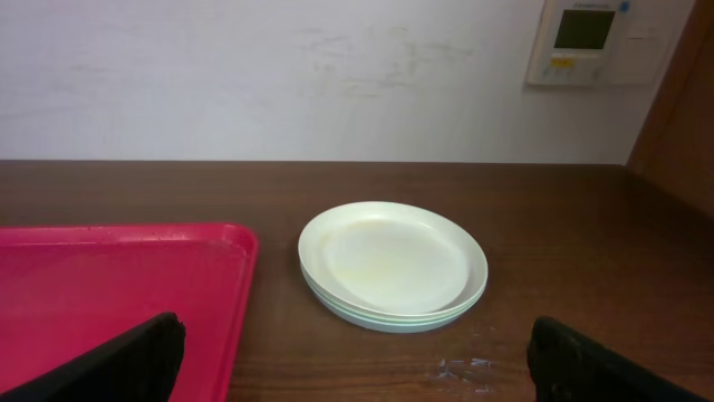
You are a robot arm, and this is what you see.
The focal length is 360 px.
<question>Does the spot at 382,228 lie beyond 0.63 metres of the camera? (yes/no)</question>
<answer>no</answer>
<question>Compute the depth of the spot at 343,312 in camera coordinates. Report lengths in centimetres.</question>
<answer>Estimated at 31.2 centimetres.</answer>
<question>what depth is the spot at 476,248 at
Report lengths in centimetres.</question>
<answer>39.3 centimetres, roughly.</answer>
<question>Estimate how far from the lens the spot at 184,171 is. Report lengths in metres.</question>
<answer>The camera is 0.570 metres from the spot at 184,171.</answer>
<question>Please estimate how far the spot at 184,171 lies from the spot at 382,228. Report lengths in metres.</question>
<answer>approx 0.341 metres</answer>
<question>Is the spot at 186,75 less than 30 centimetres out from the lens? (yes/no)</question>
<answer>no</answer>
